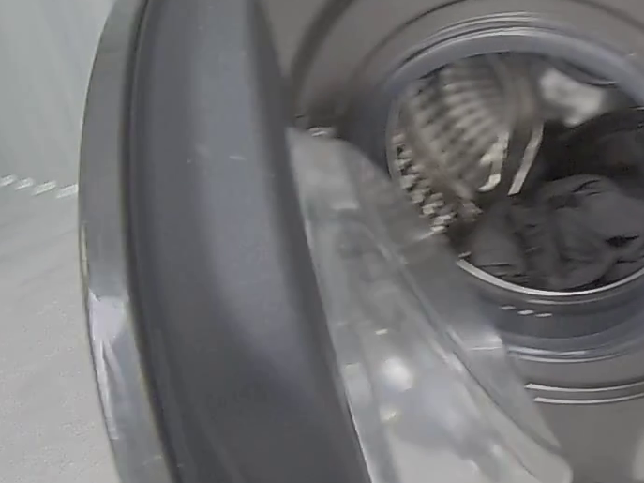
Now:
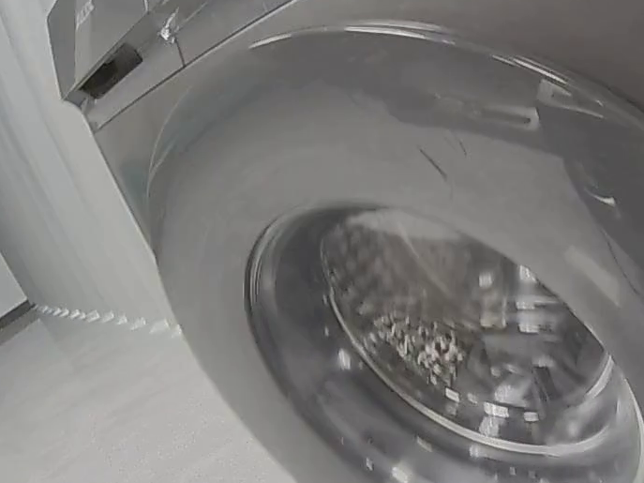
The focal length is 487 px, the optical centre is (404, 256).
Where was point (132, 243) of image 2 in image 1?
[52, 99]
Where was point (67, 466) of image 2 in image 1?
out of view
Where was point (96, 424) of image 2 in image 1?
[8, 293]
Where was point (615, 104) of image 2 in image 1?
out of view
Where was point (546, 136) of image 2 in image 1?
out of view
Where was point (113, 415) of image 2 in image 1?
[27, 283]
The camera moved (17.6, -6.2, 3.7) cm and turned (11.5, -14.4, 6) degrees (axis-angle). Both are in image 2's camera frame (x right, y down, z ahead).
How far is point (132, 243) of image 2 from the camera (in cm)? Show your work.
Match in image 1: (52, 99)
Lens distortion: too large to triangulate
Depth by eye ≈ 163.9 cm
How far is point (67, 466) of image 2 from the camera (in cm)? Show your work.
Match in image 1: out of view, so can't triangulate
Depth by eye ≈ 120.2 cm
